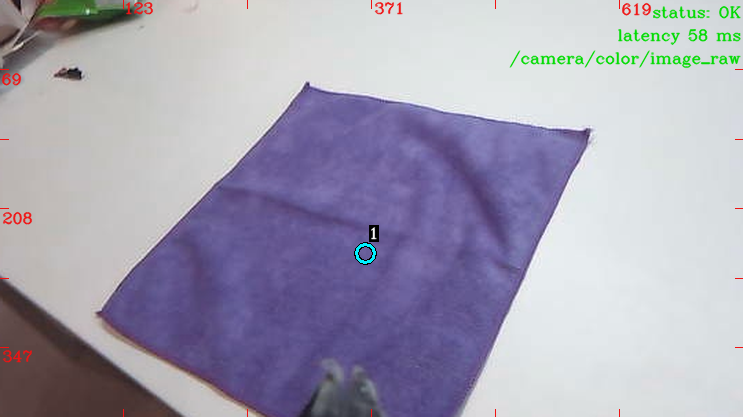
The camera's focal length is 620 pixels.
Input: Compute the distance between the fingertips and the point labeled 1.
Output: 37.6 cm
